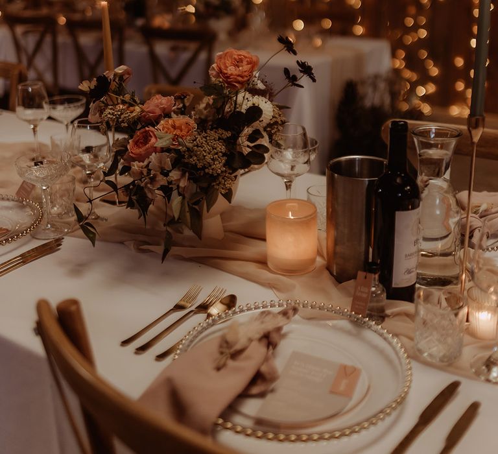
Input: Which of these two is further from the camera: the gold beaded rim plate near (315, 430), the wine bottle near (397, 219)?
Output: The wine bottle.
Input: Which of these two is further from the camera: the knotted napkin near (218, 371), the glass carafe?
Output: The glass carafe.
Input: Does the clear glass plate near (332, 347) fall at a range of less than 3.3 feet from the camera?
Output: No.
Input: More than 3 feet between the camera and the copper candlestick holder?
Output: Yes.
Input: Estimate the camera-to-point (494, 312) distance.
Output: 5 feet.
